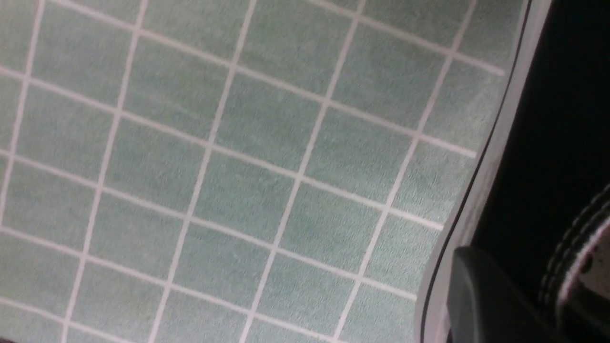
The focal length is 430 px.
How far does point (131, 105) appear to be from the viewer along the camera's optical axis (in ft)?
0.660

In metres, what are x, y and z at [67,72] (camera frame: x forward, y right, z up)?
(0.200, -0.110, 0.047)

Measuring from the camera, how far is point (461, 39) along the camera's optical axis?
0.184 meters

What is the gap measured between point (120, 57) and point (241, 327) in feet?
0.468

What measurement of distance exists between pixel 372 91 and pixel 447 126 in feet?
0.121

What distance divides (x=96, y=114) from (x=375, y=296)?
15.9 centimetres

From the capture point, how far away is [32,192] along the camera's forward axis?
0.215 m

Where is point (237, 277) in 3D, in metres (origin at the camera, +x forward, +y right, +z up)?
(0.216, -0.034, -0.051)

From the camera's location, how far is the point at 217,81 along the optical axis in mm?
196

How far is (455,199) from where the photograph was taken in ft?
0.651

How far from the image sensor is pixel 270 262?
213 millimetres

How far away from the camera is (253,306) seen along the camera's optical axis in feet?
0.716

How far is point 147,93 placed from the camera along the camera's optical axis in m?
0.199

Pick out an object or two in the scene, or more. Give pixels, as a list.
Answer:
- black canvas [562,143]

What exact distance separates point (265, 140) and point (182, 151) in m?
0.040
